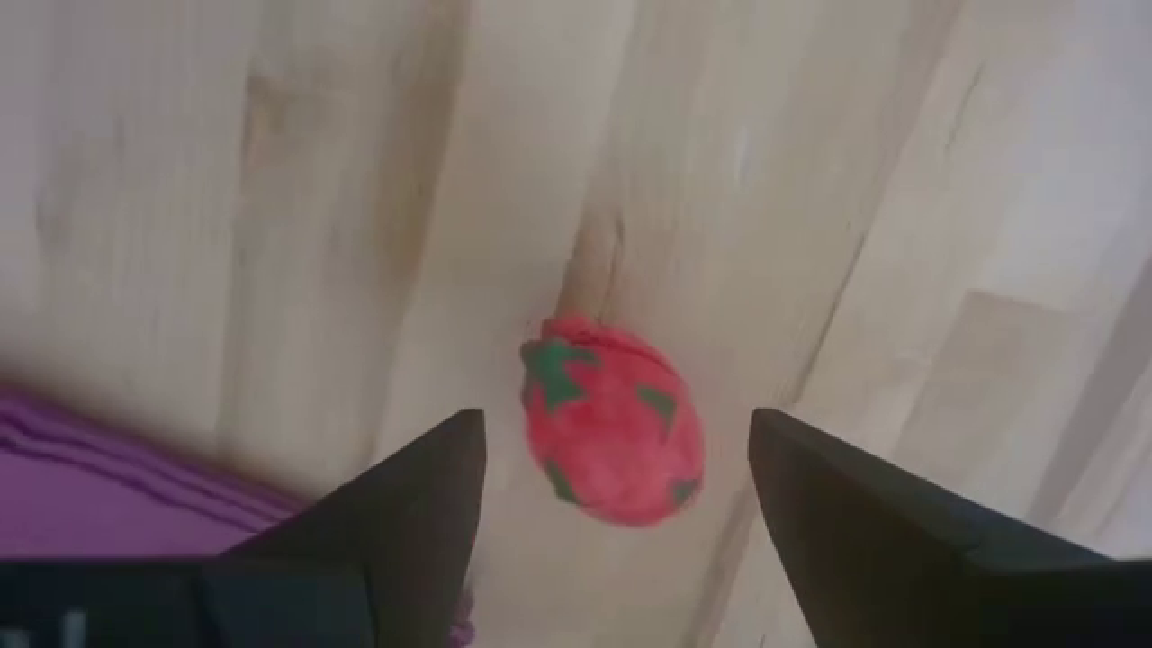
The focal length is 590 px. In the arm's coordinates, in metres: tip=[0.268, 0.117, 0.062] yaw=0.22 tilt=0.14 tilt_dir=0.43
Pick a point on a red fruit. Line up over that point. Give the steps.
Red fruit: at (614, 422)
Going straight down, the gripper lands at: (589, 345)
Error right in the picture ~ 0.006 m
Error up in the picture ~ -0.019 m
Picture right, in the arm's axes = (cos(yaw), sin(yaw)) = (cos(0.22), sin(0.22)) = (0.976, 0.218)
Picture up, in the arm's axes = (-sin(yaw), cos(yaw)) = (-0.218, 0.976)
Move = error right * picture right + error up * picture up = 0.006 * (0.976, 0.218) + (-0.019) * (-0.218, 0.976) = (0.010, -0.017) m
Target = tip + move = (0.268, 0.117) + (0.010, -0.017) = (0.278, 0.100) m
Length of the move = sqrt(0.010**2 + (-0.017)**2) = 0.01972 m
Lined up before the move (within 0.02 m)? 0.01972 < 0.02, so yes
